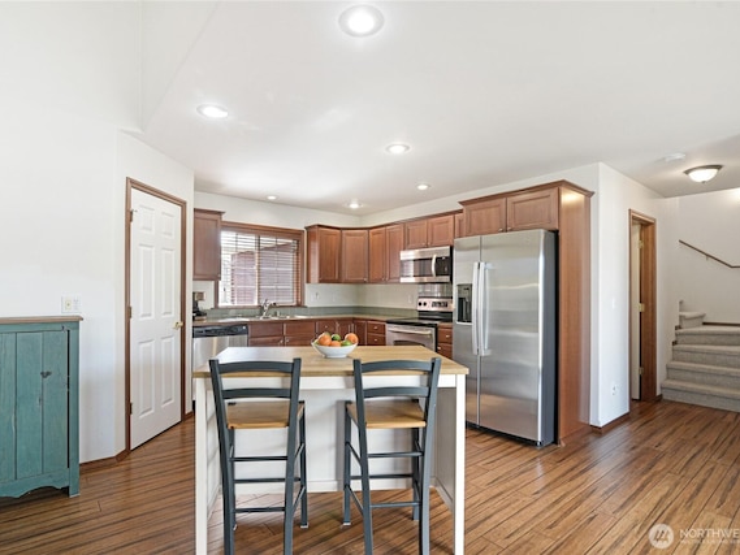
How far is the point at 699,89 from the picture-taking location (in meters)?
2.45

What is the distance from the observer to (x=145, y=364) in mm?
3318

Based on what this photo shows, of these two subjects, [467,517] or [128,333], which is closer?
[467,517]

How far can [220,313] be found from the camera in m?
5.13

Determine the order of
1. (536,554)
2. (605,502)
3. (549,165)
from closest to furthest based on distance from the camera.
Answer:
(536,554) < (605,502) < (549,165)

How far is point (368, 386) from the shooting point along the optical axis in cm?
210

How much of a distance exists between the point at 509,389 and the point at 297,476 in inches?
85.7

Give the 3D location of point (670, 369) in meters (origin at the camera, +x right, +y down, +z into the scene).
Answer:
(3.84, 1.18, 5.27)

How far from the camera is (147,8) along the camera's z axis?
2.90 m

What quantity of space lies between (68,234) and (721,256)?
8.43m

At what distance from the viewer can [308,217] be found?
608 centimetres

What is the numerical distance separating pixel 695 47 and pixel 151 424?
452 centimetres

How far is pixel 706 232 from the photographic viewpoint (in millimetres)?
6571

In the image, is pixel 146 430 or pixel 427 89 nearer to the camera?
pixel 427 89

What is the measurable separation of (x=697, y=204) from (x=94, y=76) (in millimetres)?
8332

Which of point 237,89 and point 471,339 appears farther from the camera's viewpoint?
point 471,339

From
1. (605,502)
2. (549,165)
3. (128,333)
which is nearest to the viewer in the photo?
(605,502)

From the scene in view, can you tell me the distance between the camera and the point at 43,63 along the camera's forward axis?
8.66ft

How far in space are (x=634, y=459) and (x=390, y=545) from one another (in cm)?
233

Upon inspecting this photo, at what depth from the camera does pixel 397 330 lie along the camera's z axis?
5.08m

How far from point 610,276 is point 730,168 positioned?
4.92 ft

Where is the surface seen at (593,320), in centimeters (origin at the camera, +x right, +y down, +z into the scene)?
(213, 41, 390)

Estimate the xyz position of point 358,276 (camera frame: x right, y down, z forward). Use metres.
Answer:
(-0.19, -0.02, 6.10)
